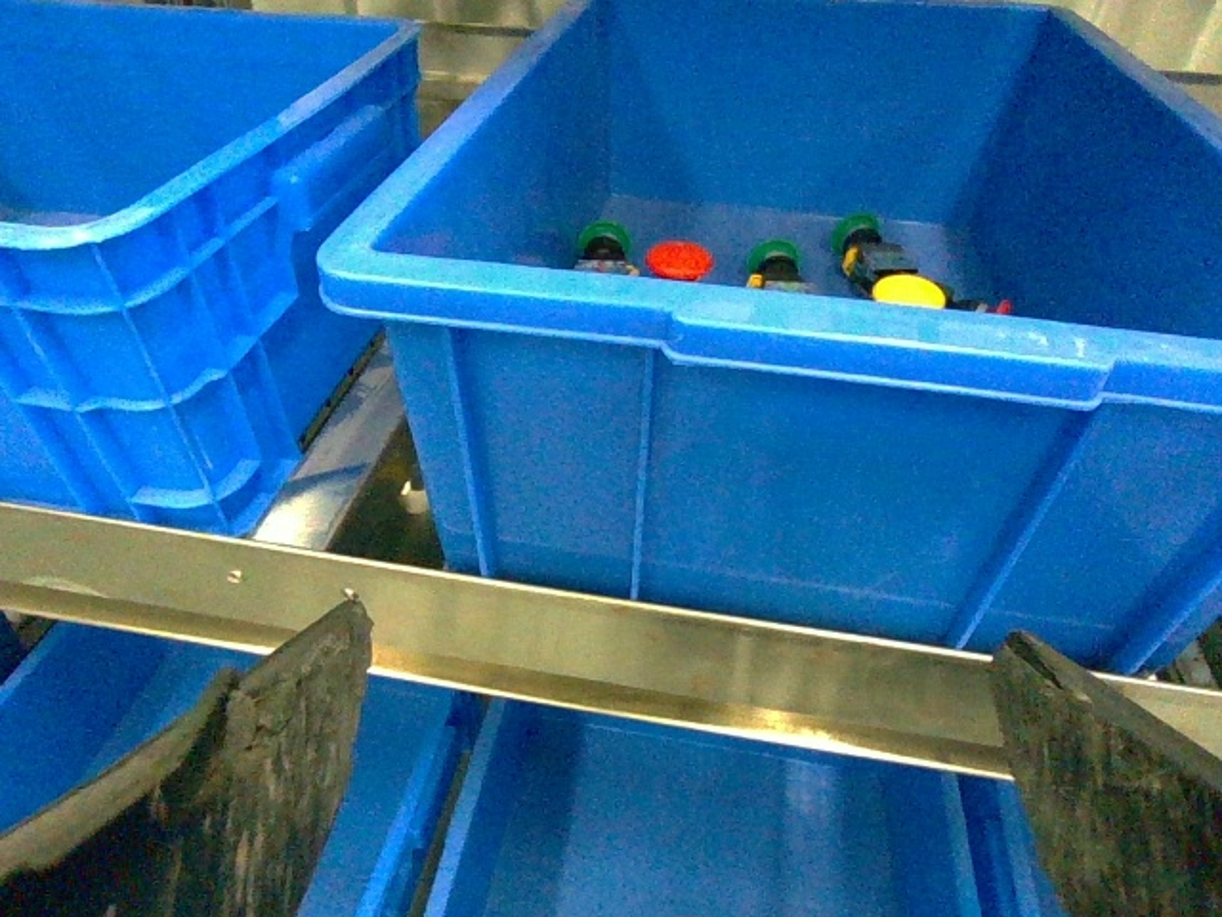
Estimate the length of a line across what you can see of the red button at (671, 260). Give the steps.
Physical size: about 4.9 cm
Edges: (646, 260), (713, 260)
Size in pixels = 713 - 646 = 67 px
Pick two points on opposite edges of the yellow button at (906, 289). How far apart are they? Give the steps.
Physical size: about 4.5 cm
Edges: (876, 286), (944, 294)
Size in pixels = sqrt((944 - 876)^2 + (294 - 286)^2) = 68 px
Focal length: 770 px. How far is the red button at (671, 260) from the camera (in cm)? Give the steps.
Depth = focal length * physical size / size in pixels = 770 * 4.9 / 67 = 56.3 cm
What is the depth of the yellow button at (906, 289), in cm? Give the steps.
Depth = focal length * physical size / size in pixels = 770 * 4.5 / 68 = 51.0 cm
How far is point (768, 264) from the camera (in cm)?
54.7
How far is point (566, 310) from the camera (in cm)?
22.6
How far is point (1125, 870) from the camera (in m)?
0.079
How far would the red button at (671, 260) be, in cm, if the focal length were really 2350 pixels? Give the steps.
Depth = focal length * physical size / size in pixels = 2350 * 4.9 / 67 = 171.9 cm
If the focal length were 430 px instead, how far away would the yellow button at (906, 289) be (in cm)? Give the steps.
Depth = focal length * physical size / size in pixels = 430 * 4.5 / 68 = 28.5 cm
